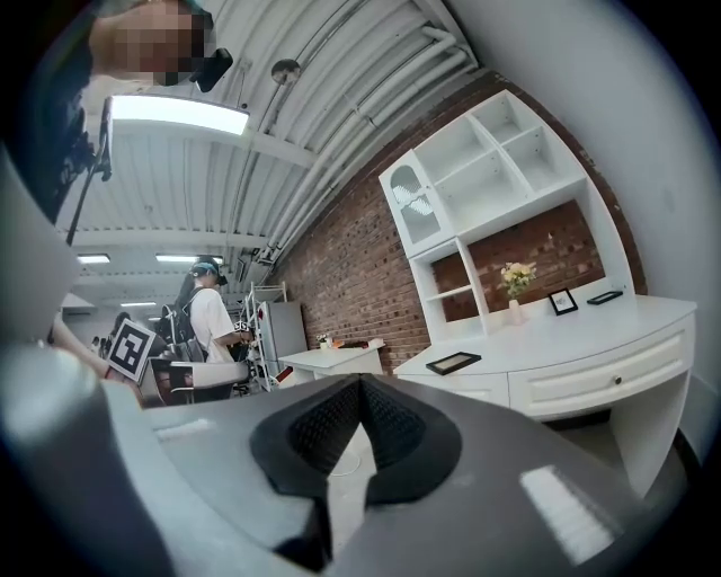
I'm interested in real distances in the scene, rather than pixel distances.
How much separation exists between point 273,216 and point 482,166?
2.812 metres

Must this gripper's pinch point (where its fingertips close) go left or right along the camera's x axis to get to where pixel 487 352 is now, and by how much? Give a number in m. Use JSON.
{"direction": "right", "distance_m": 0.447}

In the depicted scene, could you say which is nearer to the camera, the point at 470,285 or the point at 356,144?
the point at 470,285

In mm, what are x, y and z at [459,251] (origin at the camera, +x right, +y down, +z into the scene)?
(631, -246, 1002)

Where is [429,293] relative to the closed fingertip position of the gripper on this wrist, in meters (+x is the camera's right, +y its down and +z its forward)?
(0.402, -0.031, 0.841)

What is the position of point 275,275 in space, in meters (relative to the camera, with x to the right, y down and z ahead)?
(-1.932, -0.321, 3.571)

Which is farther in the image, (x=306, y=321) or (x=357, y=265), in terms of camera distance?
(x=306, y=321)

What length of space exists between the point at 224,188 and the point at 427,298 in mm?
2608

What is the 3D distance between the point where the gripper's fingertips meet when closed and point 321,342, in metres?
2.087

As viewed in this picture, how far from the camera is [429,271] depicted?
105.0 centimetres

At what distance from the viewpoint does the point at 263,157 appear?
1458 mm

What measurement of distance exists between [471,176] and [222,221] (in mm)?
3188

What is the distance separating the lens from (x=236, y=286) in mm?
4006

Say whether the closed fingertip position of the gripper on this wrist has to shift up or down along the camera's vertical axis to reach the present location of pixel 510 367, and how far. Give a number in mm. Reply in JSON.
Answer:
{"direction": "down", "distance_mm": 155}

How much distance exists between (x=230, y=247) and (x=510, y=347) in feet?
13.470

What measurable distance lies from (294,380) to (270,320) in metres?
0.946

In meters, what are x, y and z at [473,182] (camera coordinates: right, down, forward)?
(0.644, -0.620, 0.778)

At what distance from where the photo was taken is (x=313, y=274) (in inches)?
90.71

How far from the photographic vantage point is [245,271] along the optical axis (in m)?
3.454

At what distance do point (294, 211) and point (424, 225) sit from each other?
1943 millimetres

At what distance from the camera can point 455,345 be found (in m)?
0.705

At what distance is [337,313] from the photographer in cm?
193.9

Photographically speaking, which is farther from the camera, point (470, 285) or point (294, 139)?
point (294, 139)

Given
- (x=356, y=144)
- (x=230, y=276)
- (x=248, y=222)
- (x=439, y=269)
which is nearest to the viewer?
(x=439, y=269)

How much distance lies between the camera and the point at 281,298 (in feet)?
10.126

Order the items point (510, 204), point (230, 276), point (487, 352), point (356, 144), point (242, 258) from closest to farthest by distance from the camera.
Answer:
point (487, 352) → point (510, 204) → point (356, 144) → point (242, 258) → point (230, 276)

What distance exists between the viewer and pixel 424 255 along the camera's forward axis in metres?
0.882
